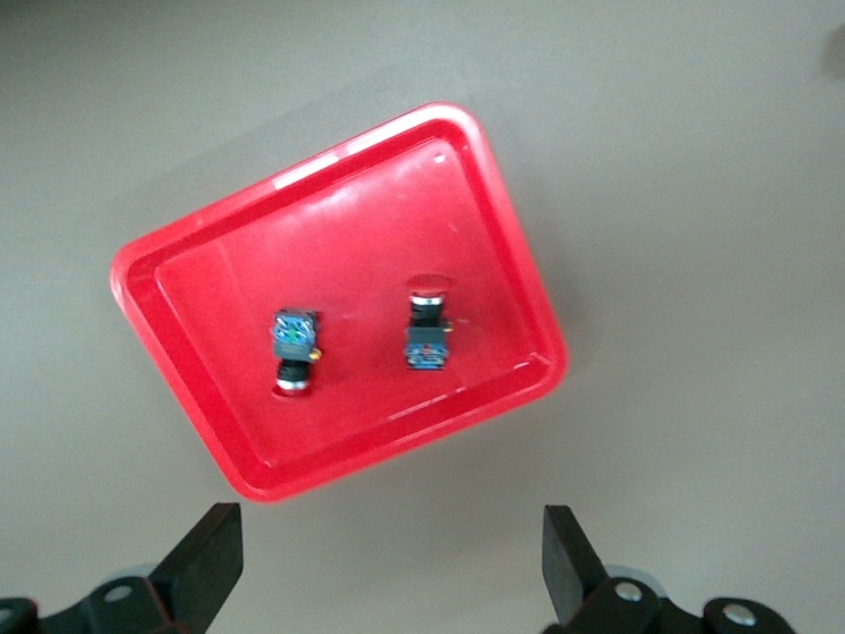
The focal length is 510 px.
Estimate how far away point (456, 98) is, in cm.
41.9
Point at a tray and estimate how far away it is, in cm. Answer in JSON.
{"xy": [370, 211], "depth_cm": 44.0}
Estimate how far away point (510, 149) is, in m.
0.430
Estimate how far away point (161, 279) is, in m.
0.452
